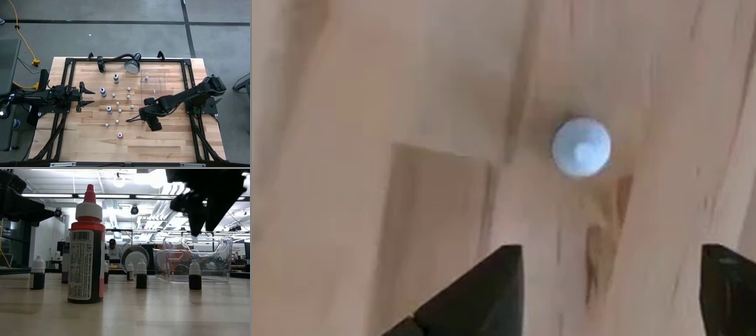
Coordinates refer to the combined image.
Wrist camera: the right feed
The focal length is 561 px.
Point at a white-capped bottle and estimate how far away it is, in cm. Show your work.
Pixel: (581, 148)
Opposite edges: (550, 147), (611, 147)
Size in pixels = 611 - 550 = 61 px
Actual size ≈ 1.9 cm
Depth = focal length * actual size / size in pixels = 561 * 1.9 / 61 = 17.5 cm
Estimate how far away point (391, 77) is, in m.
0.204
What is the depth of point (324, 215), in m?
0.210
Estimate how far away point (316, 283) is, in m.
0.213
